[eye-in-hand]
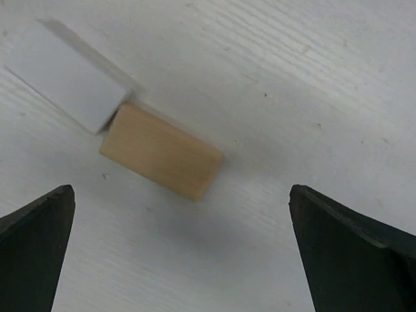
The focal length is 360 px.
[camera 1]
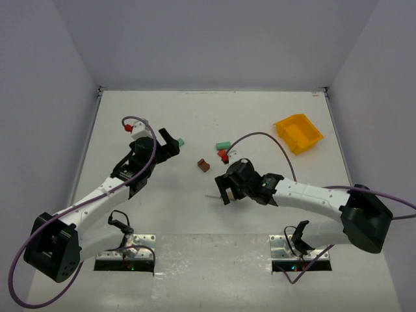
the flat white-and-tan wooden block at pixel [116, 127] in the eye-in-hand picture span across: 31 millimeters
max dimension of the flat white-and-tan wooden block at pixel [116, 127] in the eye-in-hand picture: 59 millimeters
